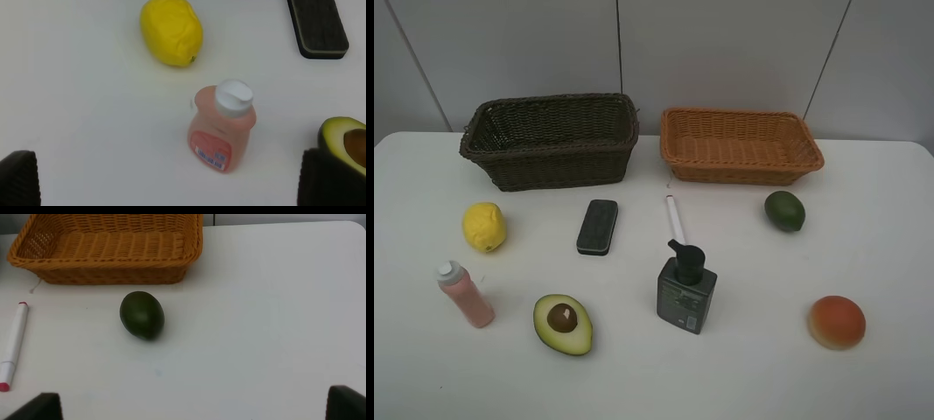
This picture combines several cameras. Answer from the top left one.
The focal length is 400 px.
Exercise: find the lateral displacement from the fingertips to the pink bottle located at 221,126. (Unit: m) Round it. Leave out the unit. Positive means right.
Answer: 0.05
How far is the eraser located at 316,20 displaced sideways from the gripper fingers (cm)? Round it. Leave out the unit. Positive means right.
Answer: 18
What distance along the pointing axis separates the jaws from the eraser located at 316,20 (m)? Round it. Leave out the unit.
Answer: 0.34
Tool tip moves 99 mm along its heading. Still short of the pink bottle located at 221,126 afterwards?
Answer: yes
